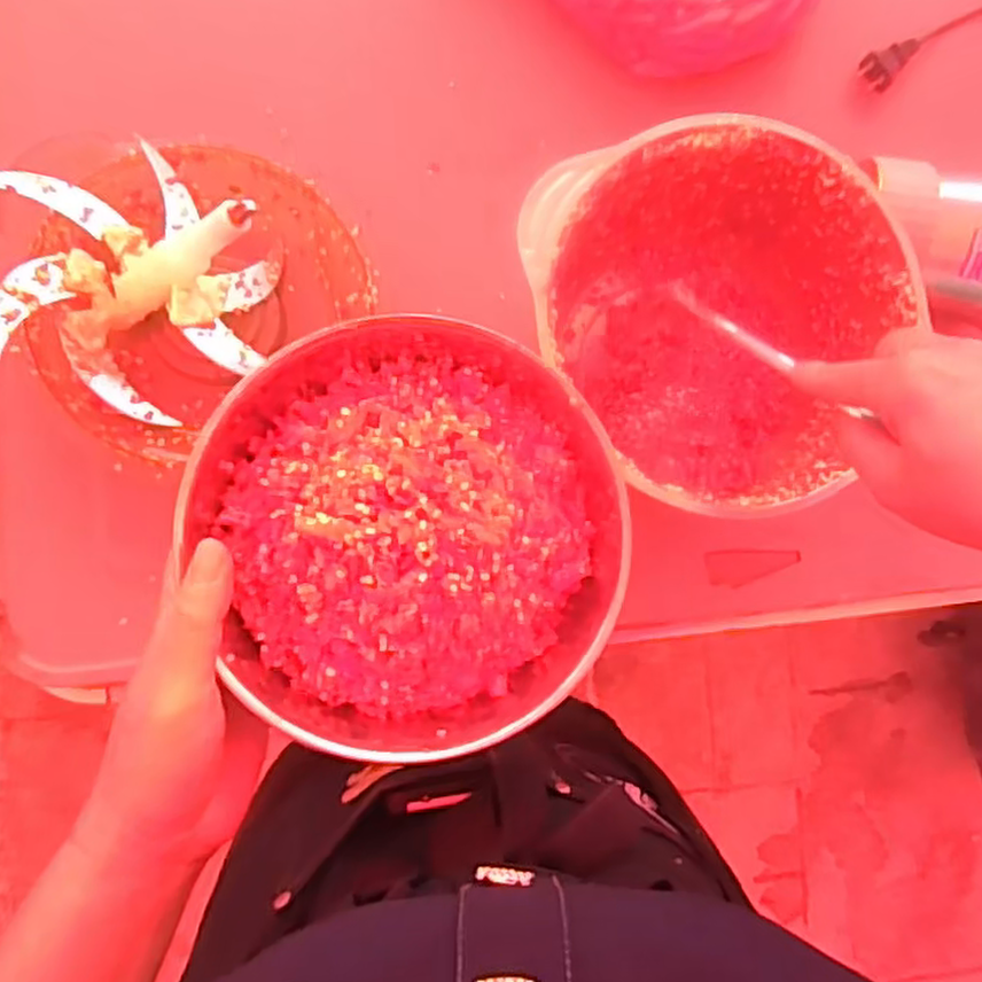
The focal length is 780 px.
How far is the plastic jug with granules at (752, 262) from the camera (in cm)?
48.0
